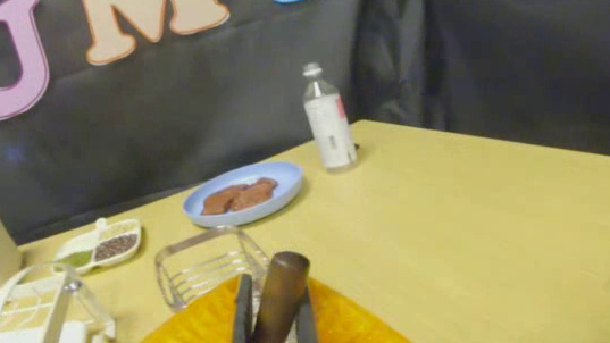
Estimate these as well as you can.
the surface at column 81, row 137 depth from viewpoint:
31 inches
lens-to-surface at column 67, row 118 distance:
30 inches
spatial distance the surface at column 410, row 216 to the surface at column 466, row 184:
4 inches
